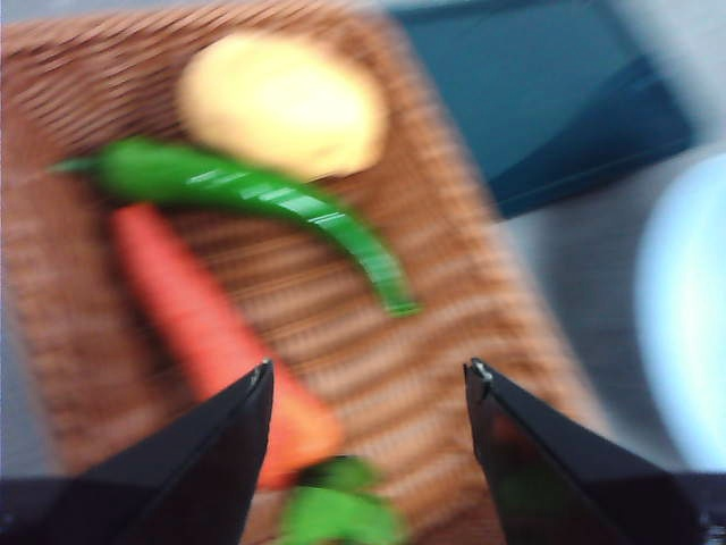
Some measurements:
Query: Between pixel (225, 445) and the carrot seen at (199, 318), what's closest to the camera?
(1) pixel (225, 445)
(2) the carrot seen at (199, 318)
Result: 1
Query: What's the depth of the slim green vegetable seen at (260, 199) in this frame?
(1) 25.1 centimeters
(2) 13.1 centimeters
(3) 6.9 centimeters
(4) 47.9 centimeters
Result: 1
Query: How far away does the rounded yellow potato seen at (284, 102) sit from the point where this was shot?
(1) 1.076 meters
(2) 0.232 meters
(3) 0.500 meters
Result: 2
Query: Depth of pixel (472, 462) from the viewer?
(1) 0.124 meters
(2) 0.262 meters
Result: 2
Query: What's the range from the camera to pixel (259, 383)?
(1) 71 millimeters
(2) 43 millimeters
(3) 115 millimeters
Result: 3
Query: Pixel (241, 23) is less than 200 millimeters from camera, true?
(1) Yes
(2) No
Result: 2
